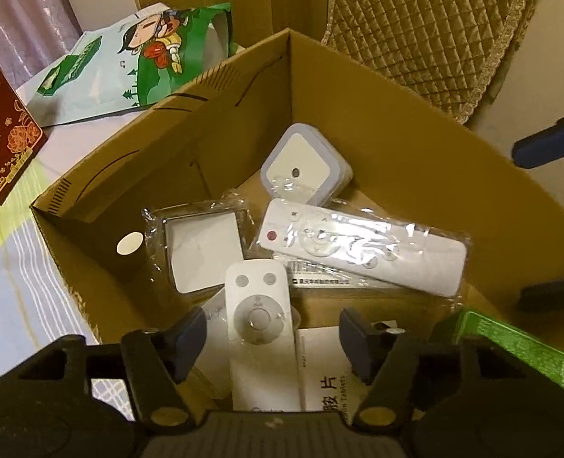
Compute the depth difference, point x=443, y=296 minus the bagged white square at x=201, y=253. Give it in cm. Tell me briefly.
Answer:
Looks like -3.4 cm.
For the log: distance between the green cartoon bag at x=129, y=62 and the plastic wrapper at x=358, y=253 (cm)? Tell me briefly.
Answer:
Just about 31.4 cm.
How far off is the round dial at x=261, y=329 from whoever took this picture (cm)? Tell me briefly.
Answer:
Somewhere near 21.4 cm.
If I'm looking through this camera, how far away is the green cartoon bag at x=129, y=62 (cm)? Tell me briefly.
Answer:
33.7 cm or so.
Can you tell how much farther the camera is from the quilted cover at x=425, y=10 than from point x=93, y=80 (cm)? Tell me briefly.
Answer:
It's 20.0 cm farther away.
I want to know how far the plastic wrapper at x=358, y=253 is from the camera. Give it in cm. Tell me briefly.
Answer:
Maybe 23.7 cm.
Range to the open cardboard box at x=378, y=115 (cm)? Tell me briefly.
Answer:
About 22.6 cm from the camera.
